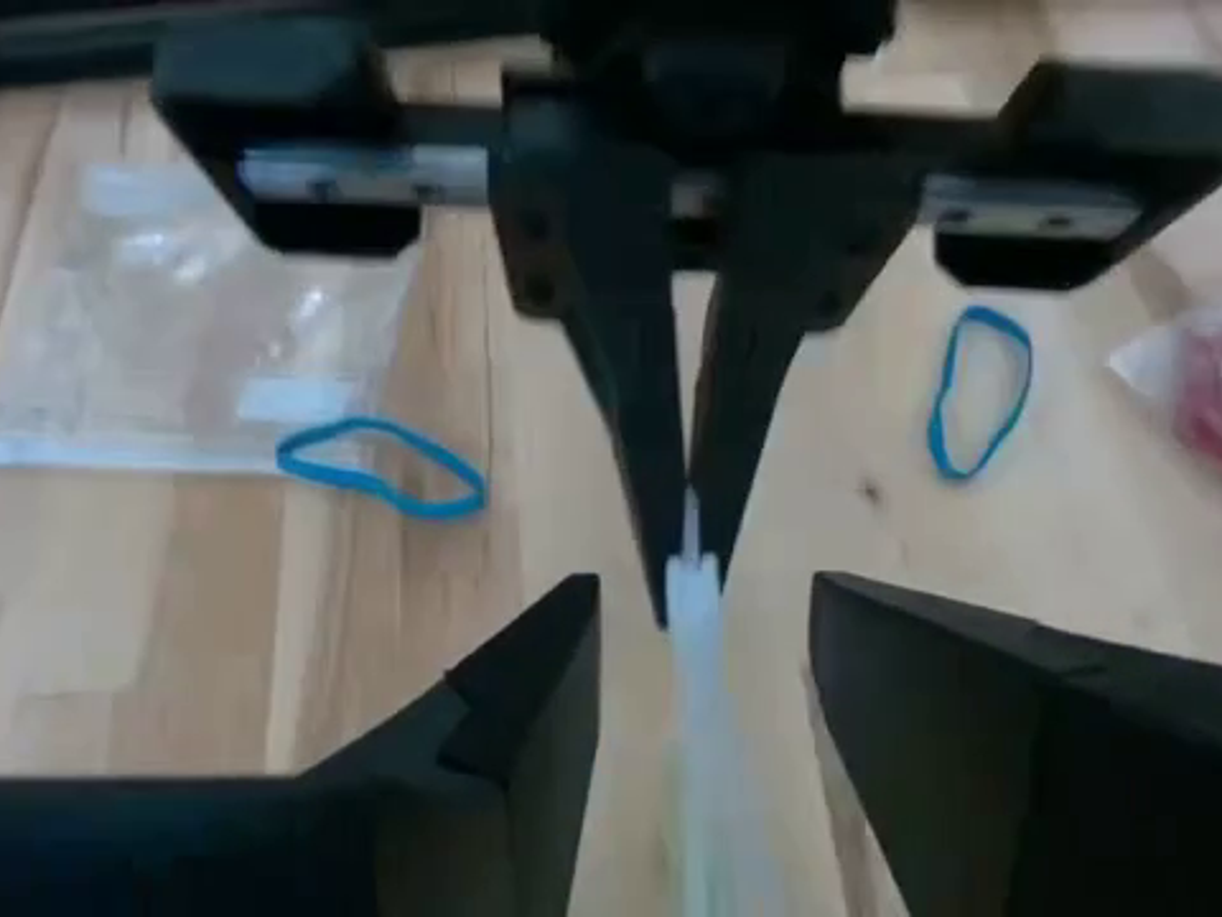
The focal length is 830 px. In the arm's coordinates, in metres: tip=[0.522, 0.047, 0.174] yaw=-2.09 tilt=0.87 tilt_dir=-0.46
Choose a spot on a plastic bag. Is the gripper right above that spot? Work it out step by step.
Plastic bag: at (194, 342)
Spot straight below the gripper: (697, 786)
Error right in the image ≈ -0.201 m
Error up in the image ≈ 0.171 m
Image right, in the arm's axes = (cos(yaw), sin(yaw)) = (cos(-2.09), sin(-2.09)) = (-0.496, -0.868)
Image up, in the arm's axes = (-sin(yaw), cos(yaw)) = (0.868, -0.496)
Move = error right × image right + error up × image up = -0.201 × (-0.496, -0.868) + 0.171 × (0.868, -0.496) = (0.248, 0.090) m
New position = tip + move = (0.522, 0.047) + (0.248, 0.090) = (0.770, 0.137) m
Distance to move = √(0.248² + 0.090²) = 0.264 m
Lined up (within 0.02 m)? 0.264 ≥ 0.02, so no
